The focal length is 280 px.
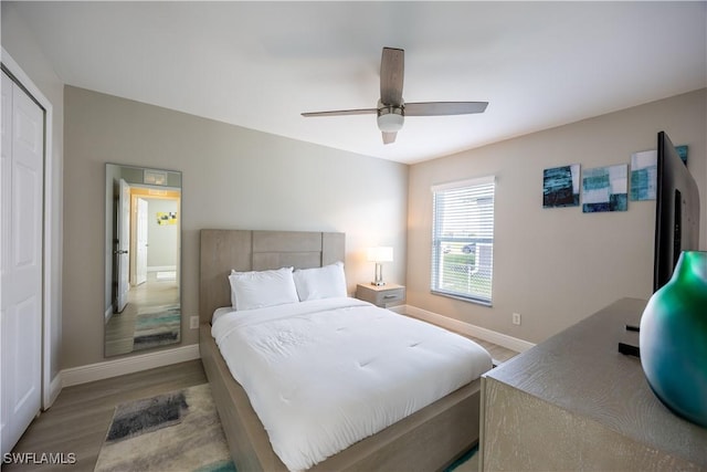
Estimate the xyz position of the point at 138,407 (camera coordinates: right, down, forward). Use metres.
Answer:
(-1.55, 1.23, 2.01)

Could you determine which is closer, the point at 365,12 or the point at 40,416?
the point at 365,12

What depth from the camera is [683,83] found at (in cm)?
206

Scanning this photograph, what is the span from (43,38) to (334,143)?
2.47 m

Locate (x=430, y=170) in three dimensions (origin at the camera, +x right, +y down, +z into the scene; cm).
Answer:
(115, -98, 419)

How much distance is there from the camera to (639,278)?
2.38m

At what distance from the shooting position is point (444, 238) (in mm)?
4055

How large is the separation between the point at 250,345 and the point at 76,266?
1720mm

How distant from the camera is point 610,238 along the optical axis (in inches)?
100

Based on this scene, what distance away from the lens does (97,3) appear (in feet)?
4.86

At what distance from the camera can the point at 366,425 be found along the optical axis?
1.25 meters

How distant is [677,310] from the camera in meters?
0.53

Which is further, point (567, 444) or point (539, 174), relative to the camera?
point (539, 174)

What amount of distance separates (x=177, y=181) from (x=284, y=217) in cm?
114

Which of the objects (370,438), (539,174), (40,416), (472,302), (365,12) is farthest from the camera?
(472,302)

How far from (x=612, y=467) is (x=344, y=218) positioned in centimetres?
348

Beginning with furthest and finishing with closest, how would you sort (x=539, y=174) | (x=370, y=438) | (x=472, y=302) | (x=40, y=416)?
1. (x=472, y=302)
2. (x=539, y=174)
3. (x=40, y=416)
4. (x=370, y=438)

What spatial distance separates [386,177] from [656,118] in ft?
9.21

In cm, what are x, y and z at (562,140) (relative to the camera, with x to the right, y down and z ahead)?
(213, -97, 283)

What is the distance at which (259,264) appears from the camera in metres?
3.09

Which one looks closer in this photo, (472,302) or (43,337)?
(43,337)

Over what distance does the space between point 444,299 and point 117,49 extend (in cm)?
414

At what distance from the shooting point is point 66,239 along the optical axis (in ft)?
7.33
